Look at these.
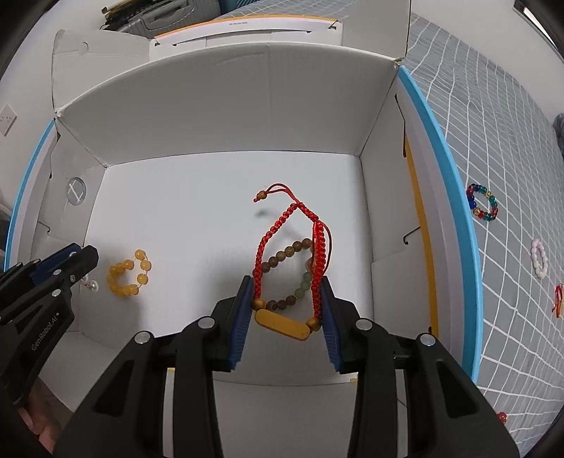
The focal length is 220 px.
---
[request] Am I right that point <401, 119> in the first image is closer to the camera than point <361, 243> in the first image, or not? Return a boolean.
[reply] True
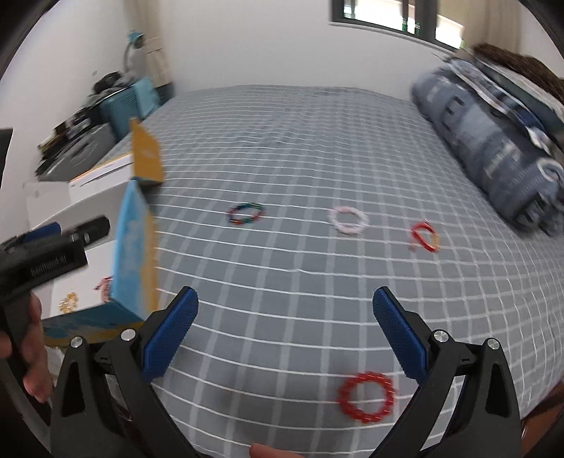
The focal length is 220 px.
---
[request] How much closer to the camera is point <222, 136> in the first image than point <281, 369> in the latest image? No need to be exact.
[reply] 33 mm
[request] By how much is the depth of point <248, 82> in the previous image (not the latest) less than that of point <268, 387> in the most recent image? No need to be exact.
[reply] 73 mm
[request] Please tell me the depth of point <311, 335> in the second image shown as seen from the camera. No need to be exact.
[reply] 253 mm
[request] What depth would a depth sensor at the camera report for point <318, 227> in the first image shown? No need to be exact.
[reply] 127 mm
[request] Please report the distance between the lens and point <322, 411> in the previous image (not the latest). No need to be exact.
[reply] 136 mm
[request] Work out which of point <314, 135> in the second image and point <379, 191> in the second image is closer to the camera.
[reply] Point <379, 191> in the second image
